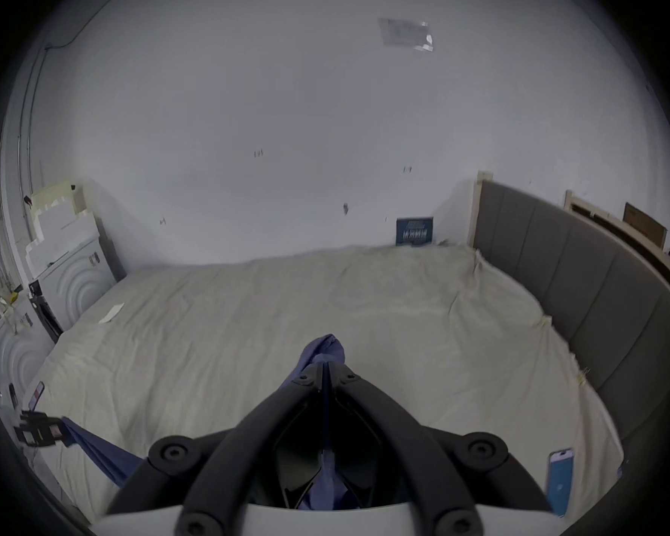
Distance of the spot at (491, 124) from the lens? Say it as you would aloud.
Answer: sixty-five centimetres
Please tell me the depth of the spot at (266, 150) as seen from the camera. Say it as you would aloud.
Answer: seventy-seven centimetres
Checking: how far is the spot at (189, 257) from the spot at (491, 124)? Say it as you would aloud.
Answer: one hundred sixty-six centimetres
Say whether the spot at (170, 140) sits closer to the lens than the spot at (189, 257) does. Write 1 for yes and 0 for no.
Answer: 1
Depth of the spot at (402, 166) from the viewer? Say it as you would aloud.
Answer: seventy-nine centimetres
